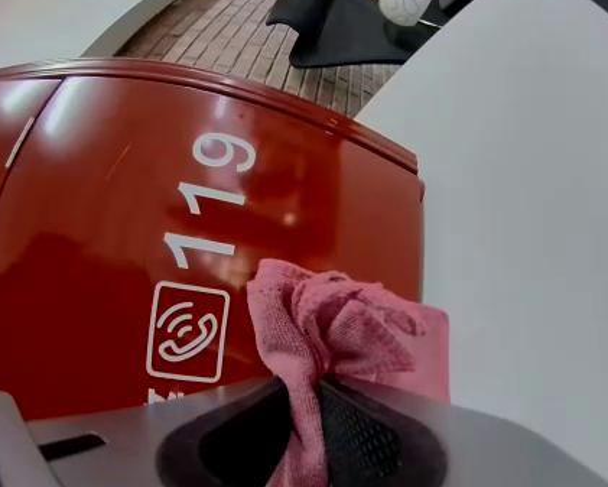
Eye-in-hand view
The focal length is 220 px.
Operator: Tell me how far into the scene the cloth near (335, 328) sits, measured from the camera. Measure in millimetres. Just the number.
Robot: 98
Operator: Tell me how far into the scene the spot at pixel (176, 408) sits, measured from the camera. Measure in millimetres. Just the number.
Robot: 59
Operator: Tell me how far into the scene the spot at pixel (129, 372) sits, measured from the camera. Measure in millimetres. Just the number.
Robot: 77
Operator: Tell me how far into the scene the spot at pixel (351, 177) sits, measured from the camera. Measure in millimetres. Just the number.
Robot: 148
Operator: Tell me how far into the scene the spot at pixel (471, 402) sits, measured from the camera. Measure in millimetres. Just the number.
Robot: 103
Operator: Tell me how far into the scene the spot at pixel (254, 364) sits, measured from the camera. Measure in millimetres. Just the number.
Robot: 98
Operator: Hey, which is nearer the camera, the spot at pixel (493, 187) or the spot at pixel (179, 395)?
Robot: spot at pixel (179, 395)
